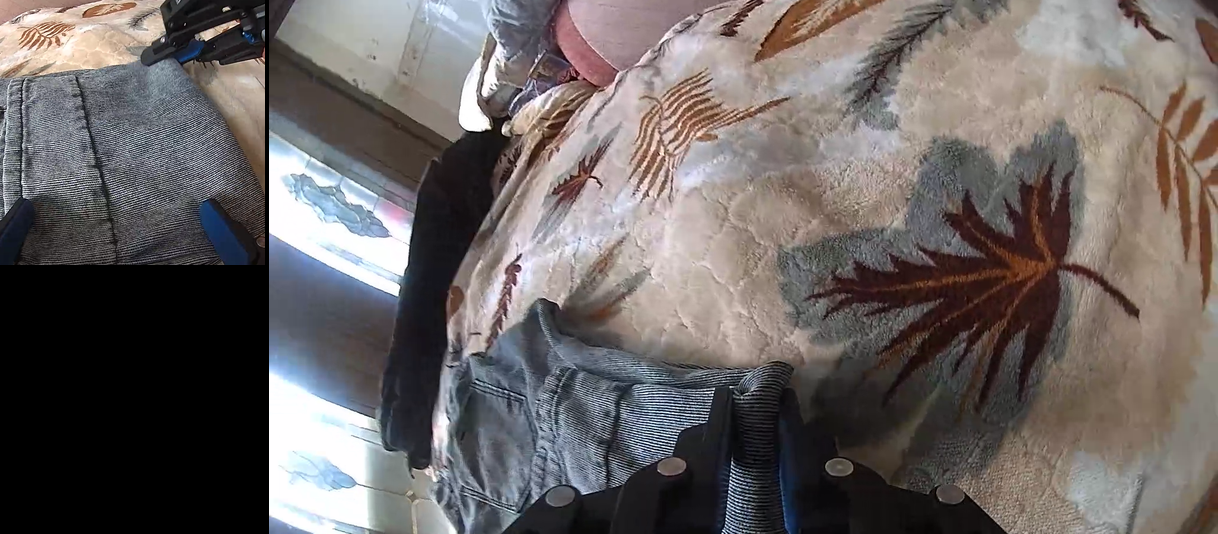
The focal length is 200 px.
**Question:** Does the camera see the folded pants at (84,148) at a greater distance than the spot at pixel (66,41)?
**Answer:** No

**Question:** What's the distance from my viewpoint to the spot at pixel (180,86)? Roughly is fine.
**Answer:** About 16 cm

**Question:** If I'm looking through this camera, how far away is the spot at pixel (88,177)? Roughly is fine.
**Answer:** About 12 cm

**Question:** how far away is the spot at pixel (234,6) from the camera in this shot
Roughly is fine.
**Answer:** About 10 cm

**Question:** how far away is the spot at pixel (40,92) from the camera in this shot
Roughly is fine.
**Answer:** About 15 cm

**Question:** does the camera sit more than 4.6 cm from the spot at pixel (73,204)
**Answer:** Yes

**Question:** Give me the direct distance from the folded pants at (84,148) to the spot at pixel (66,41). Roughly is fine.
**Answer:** About 20 cm

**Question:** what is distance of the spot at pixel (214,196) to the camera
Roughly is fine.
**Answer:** About 11 cm

